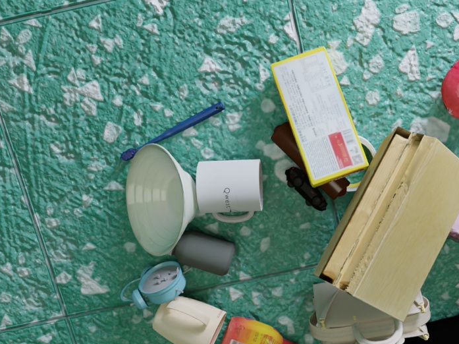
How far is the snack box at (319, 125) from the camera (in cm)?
93.6
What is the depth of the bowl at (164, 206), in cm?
96.4
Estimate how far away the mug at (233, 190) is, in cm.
98.2
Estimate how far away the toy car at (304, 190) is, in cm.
99.5
